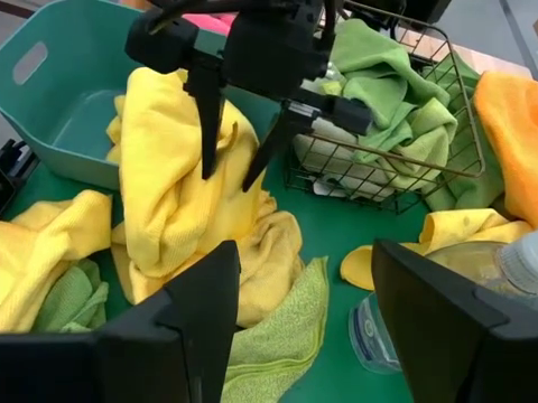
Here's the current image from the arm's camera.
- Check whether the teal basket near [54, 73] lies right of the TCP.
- Nope.
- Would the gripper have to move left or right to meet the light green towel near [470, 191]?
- Right.
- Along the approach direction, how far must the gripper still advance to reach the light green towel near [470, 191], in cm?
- Around 35.3 centimeters.
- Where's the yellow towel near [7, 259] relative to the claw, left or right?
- Left.
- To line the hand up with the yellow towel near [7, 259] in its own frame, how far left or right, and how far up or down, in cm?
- 24.6 centimeters left, 11.0 centimeters down.
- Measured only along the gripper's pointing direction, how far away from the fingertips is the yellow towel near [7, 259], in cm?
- Around 19.1 centimeters.
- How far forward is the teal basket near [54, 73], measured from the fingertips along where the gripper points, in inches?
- Around 13.7 inches.
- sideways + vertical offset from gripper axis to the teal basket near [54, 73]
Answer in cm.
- 25.8 centimeters left, 4.6 centimeters up.
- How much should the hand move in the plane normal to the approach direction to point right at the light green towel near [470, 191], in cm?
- 25.4 centimeters right, 10.2 centimeters down.
